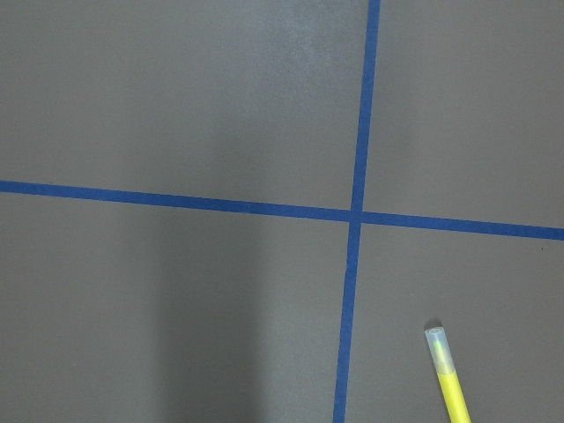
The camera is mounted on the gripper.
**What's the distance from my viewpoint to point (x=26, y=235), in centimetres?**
35.7 centimeters

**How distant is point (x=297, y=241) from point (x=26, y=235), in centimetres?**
23.8 centimeters

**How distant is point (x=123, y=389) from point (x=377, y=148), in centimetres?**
30.3 centimeters

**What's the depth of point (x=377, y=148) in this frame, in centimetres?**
35.1 centimeters

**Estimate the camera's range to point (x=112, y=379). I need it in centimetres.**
35.3 centimeters

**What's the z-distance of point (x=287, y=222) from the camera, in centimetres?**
35.2 centimeters

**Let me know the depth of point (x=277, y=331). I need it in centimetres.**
35.0 centimeters

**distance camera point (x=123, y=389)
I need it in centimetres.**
35.2 centimeters

